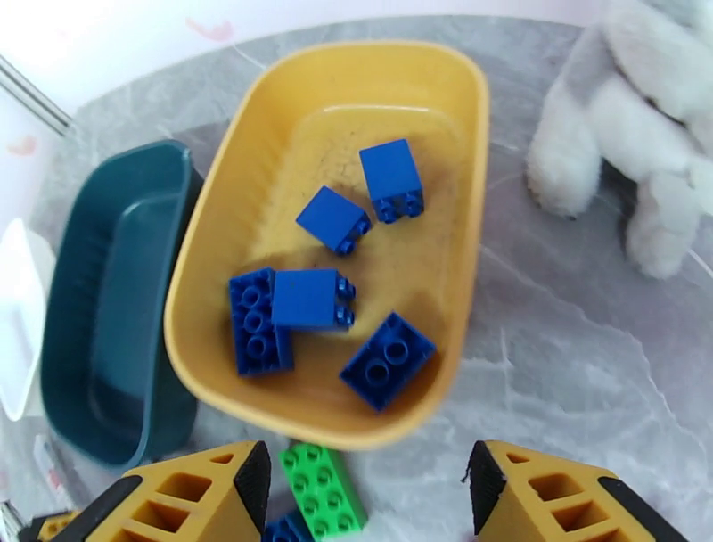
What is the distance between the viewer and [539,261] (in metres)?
0.22

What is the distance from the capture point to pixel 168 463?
0.07m

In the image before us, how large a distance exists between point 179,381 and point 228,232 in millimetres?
104

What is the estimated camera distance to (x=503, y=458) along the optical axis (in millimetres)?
76

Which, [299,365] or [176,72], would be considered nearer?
[299,365]

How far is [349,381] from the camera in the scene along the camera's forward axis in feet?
0.66

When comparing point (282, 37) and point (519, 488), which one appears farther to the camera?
point (282, 37)

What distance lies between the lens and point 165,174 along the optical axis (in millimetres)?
276

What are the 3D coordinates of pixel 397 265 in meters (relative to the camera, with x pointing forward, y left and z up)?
(0.237, -0.021, 0.005)

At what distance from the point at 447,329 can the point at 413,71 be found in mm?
175

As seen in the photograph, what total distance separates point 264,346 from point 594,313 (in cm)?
21.0

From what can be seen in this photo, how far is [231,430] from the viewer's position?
0.23 metres

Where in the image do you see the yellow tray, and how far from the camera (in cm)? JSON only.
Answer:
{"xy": [449, 232], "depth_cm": 23.5}

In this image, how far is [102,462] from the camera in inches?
6.98

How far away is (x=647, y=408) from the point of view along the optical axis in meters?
0.17

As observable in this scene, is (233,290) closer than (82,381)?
Yes

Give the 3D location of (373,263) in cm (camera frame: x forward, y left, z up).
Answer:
(24.1, -0.6, 0.7)

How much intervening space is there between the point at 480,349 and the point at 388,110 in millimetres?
188
